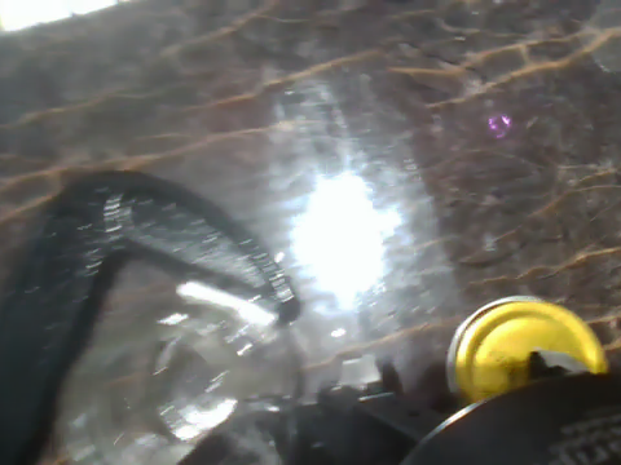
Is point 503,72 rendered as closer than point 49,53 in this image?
Yes

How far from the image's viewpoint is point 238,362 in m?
0.374

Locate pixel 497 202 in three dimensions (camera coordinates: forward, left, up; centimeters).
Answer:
(36.5, -11.8, 1.9)

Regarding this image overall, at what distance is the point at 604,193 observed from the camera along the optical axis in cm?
35.7

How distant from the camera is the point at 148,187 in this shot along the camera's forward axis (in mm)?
392

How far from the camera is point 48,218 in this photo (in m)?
0.398

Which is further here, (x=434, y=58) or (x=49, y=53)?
(x=49, y=53)

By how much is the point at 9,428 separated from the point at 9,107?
20.9 centimetres

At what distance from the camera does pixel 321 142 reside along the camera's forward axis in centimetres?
38.2

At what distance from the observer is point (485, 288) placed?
361 millimetres

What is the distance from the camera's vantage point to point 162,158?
0.394 m

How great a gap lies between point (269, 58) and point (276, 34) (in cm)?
1.7

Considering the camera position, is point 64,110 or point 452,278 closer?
point 452,278

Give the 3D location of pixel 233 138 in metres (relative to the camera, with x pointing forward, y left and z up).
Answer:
(0.389, 0.050, 0.062)

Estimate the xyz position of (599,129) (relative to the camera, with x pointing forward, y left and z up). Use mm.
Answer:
(360, -182, 65)

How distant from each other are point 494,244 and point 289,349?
14.6cm

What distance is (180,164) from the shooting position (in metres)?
0.392

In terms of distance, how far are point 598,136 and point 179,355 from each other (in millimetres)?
300

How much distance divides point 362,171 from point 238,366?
0.147 m

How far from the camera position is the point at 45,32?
0.411 m

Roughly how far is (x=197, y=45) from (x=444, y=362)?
0.859 feet
